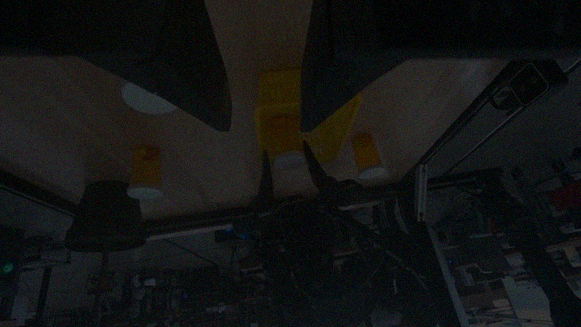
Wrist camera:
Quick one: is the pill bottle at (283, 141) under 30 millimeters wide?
No
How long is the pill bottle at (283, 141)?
It's 75 millimeters long.
